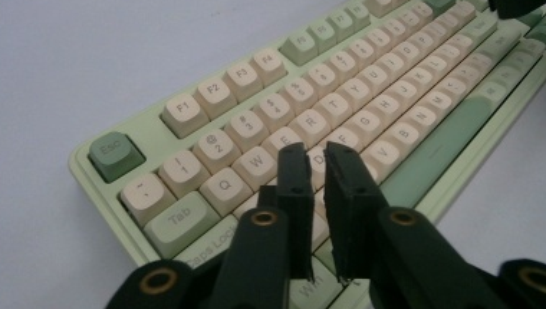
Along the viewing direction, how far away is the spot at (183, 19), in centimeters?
26.3
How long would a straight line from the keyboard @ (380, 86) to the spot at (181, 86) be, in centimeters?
13.2
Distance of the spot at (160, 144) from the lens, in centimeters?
15.6
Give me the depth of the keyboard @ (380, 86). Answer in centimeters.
18.6
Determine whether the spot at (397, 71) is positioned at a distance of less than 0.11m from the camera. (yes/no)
No.
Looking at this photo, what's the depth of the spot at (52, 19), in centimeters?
25.6
